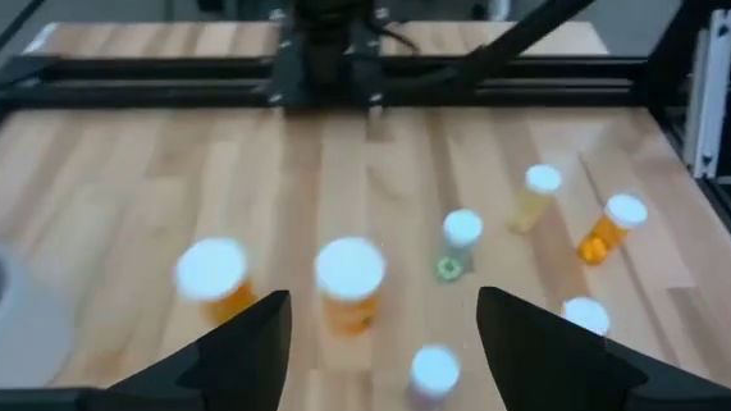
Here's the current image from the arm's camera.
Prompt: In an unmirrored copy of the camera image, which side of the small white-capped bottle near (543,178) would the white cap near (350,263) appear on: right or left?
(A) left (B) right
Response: (A) left

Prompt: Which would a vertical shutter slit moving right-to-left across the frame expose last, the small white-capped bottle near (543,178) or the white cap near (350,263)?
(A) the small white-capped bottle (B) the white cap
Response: (B) the white cap

